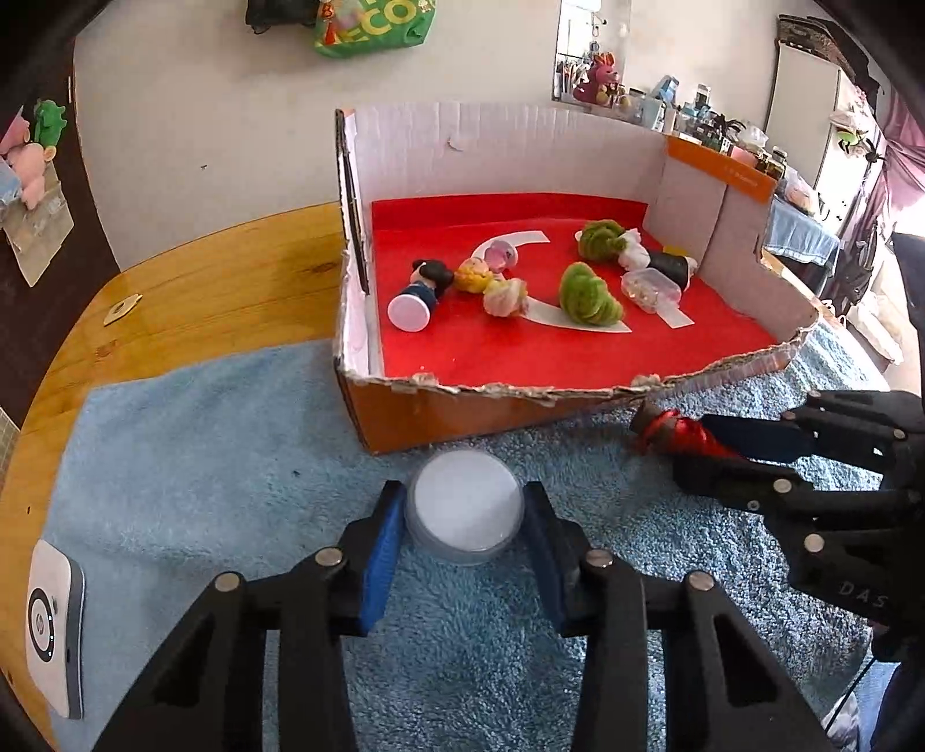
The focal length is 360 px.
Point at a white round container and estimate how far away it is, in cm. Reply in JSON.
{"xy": [463, 504], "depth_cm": 11.0}
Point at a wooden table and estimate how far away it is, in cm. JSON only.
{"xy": [220, 301], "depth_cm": 21.8}
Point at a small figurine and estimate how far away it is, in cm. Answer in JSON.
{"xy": [420, 292], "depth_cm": 17.3}
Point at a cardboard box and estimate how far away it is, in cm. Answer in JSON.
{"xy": [405, 417], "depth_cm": 11.6}
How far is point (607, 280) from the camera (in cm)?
22.2
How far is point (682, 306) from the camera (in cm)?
20.5
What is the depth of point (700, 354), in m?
0.17
